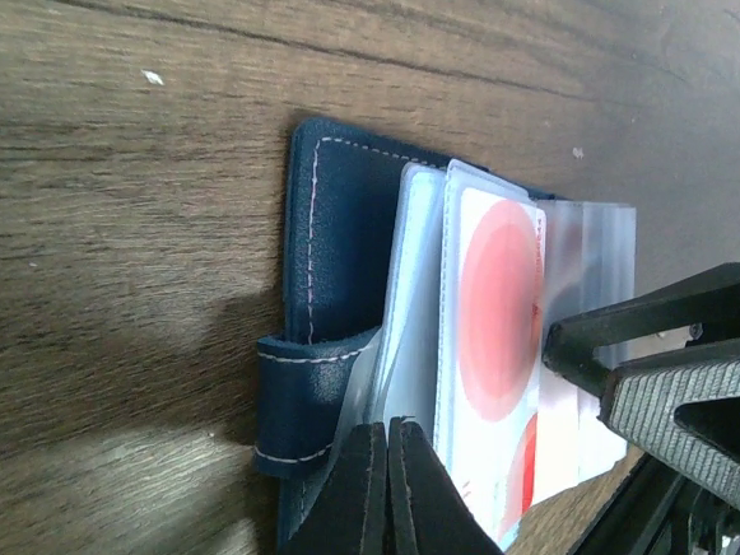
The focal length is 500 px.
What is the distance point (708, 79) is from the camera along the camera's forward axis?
1.005 ft

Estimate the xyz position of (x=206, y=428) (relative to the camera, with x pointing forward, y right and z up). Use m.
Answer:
(0.086, -0.028, -0.026)

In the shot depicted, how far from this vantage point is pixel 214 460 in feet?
0.29

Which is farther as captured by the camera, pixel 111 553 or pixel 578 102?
pixel 578 102

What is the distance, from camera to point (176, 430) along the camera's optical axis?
0.271 feet

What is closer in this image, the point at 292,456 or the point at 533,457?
the point at 292,456

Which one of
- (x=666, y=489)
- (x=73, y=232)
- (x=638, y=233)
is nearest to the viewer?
(x=73, y=232)

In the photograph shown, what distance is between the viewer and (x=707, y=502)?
0.32 metres

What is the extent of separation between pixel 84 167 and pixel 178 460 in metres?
0.05

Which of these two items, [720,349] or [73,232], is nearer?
[73,232]

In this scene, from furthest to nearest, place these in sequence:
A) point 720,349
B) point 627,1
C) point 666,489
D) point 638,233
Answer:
point 666,489 > point 638,233 > point 627,1 > point 720,349

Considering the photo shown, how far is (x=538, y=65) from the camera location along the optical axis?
0.515ft

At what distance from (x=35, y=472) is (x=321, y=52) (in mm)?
85

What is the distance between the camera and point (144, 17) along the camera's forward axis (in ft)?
0.25

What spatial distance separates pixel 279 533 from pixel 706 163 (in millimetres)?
344

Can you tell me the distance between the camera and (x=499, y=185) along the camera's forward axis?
11.7cm

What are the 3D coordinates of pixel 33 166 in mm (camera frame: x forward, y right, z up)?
(67, -45, 15)

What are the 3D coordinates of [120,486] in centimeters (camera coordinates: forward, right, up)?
(7.7, -3.8, -3.2)

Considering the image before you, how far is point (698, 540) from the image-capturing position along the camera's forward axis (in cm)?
30.4

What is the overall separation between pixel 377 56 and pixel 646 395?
0.323ft

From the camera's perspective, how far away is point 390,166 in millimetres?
106

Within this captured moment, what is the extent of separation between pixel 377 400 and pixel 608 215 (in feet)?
0.41

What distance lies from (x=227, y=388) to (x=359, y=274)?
33mm
